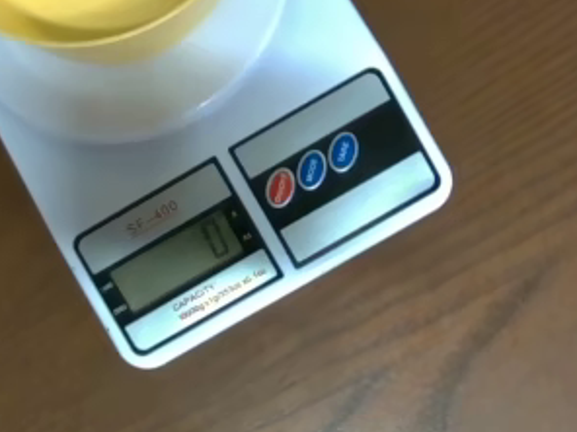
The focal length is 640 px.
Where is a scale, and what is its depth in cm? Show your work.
Position in the image: (227, 160)
Edge pixels: (33, 195), (358, 14)
Size in pixels = √((358 - 33)² + (195 - 14)²) = 372 px
Real size ≈ 15.0 cm
Distance = focal length × real size / size in pixels = 640 × 15.0 / 372 = 25.8 cm
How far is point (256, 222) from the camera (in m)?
0.25
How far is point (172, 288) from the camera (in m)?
0.26
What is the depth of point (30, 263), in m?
0.28
